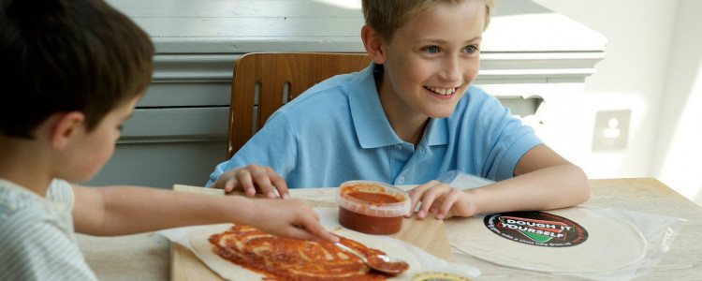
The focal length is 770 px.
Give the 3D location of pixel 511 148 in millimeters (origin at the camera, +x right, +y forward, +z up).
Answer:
(341, 1642, -17)

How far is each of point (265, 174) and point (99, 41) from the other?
62 centimetres

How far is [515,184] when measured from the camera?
1.41 metres

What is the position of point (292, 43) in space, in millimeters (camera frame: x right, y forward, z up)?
(-158, 2090, 262)

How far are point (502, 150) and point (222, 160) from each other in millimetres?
860

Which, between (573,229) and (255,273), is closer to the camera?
(255,273)

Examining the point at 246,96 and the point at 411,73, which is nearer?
the point at 411,73

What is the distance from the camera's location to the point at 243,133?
198cm

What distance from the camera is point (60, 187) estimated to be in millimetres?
983

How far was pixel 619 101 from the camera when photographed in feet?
10.7

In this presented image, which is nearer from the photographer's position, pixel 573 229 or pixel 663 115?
pixel 573 229

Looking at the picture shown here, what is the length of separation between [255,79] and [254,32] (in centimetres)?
30

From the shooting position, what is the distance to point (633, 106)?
3297 mm

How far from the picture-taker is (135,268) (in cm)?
110

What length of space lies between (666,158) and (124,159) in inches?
92.1

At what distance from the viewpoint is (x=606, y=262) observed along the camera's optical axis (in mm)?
1215

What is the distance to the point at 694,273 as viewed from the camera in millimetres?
1198

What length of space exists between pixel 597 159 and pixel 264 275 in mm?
2574

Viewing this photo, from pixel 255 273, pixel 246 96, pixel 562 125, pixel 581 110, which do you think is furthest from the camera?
pixel 581 110

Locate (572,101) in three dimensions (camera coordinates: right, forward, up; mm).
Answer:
(679, 2369, 119)

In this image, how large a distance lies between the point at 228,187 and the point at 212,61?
0.74 m

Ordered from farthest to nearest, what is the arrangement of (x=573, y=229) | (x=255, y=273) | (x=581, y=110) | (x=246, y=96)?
(x=581, y=110) → (x=246, y=96) → (x=573, y=229) → (x=255, y=273)

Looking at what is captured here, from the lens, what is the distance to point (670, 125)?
130 inches
